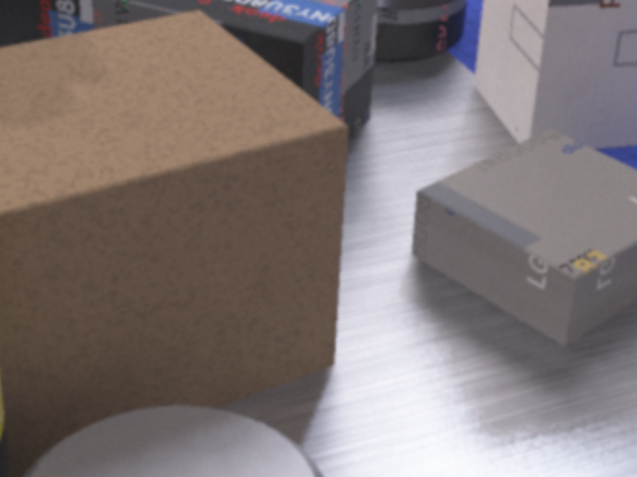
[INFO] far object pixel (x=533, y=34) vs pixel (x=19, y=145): pixel (x=533, y=34)
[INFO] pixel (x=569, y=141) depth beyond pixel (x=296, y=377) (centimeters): 8.7
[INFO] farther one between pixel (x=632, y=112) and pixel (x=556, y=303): pixel (x=632, y=112)
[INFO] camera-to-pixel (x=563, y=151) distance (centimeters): 52.1
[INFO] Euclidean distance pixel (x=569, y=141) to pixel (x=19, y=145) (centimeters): 23.9
